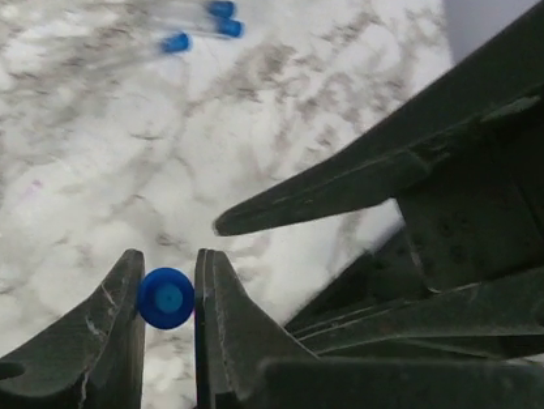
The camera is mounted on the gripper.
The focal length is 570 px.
1. What is the depth value of point (277, 298) in cm? Answer in JSON.
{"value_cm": 47.1}
2. Depth reading at point (198, 218) in cm? Answer in JSON.
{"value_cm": 40.0}
3. what is distance between point (480, 54) and point (198, 218)
Give it in cm. Answer in JSON.
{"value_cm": 26.8}
4. Range to point (255, 111) in cm? Answer in JSON.
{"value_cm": 44.0}
5. Which sits further from the lens, point (157, 131) or point (480, 54)? Answer in JSON.
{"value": "point (157, 131)"}
6. Of point (39, 46) and point (324, 68), which has the smaller depth? Answer in JSON.
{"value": "point (39, 46)"}
7. If I drew a straight line from point (255, 111) to point (277, 298), how long would it be in cm? Answer in JSON.
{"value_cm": 15.3}
